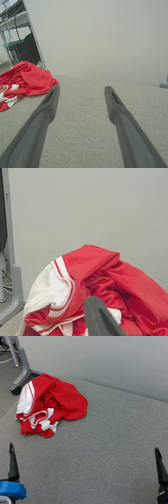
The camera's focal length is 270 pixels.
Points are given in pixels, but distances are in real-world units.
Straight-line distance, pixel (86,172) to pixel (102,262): 19.7 inches.
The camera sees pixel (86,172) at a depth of 31.9 inches.
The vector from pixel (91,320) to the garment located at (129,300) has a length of 11.3 inches.
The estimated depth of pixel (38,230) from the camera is 36.8 inches.
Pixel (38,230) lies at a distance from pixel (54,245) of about 3.1 inches.
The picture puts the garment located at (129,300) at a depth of 14.6 inches.
